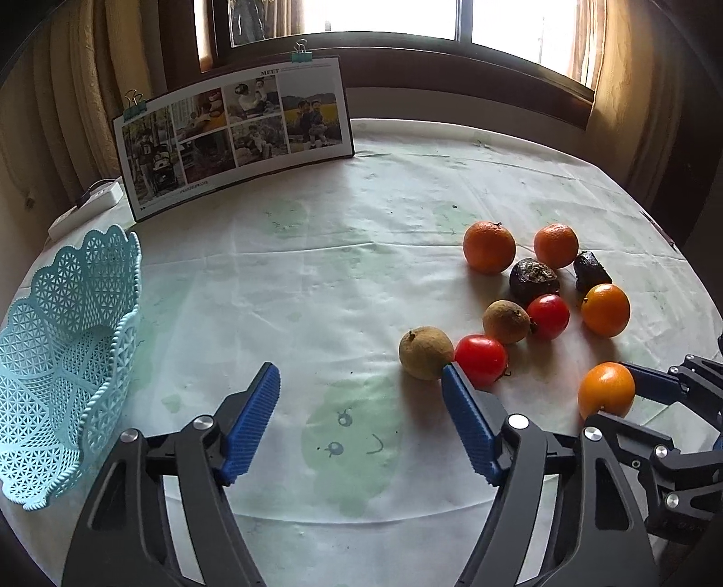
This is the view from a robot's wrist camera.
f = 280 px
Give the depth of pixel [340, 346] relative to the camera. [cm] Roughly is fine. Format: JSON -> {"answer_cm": 15}
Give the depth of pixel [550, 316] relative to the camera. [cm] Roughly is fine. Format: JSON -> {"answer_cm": 13}
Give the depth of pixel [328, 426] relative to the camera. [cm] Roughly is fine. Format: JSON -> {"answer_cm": 12}
